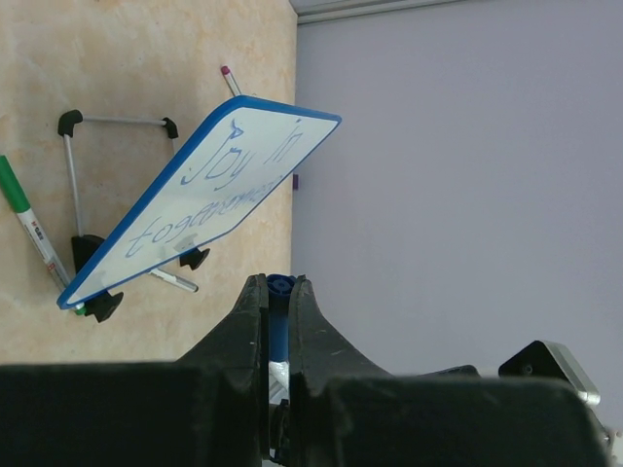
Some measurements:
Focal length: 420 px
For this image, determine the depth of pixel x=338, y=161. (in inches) 36.1 inches.
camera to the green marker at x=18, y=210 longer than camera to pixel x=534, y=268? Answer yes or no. No.
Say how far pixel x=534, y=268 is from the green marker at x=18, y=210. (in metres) 0.829 metres.
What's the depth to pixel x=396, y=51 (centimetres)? 88.5 centimetres.
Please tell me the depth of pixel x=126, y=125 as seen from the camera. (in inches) 15.3 inches.
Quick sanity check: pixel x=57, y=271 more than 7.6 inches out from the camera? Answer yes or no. Yes.
